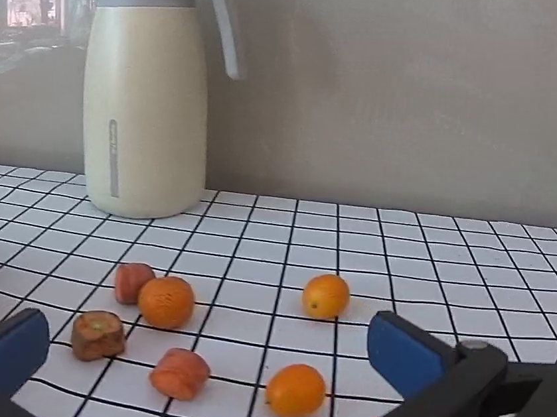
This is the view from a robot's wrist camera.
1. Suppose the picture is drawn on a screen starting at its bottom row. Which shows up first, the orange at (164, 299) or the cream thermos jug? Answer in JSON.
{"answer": "the orange"}
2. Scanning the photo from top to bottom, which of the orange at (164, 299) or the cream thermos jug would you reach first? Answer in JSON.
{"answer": "the cream thermos jug"}
